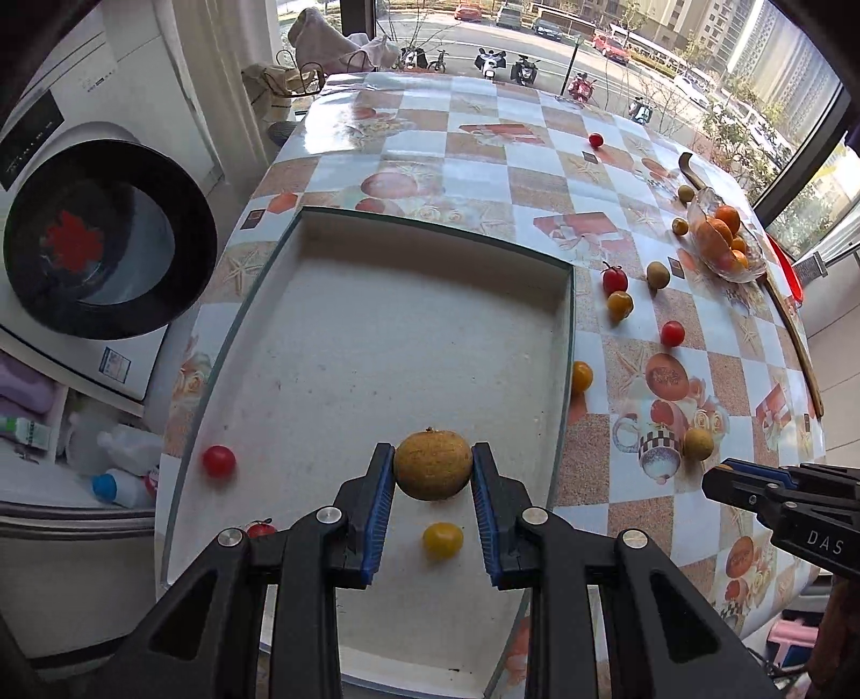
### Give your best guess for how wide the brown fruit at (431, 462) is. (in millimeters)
The brown fruit at (431, 462) is roughly 27 mm across.

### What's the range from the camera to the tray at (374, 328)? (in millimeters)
The tray at (374, 328) has a depth from the camera of 220 mm.

